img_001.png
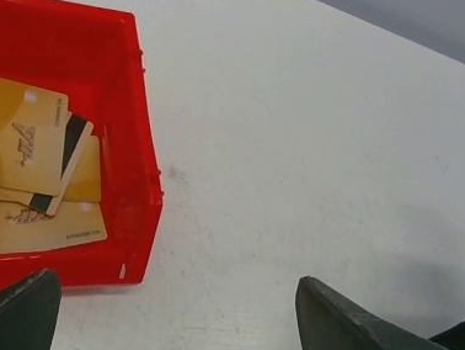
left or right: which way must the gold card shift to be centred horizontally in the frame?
right
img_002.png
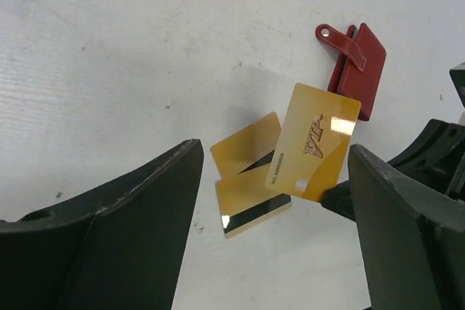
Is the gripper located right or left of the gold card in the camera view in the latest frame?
left
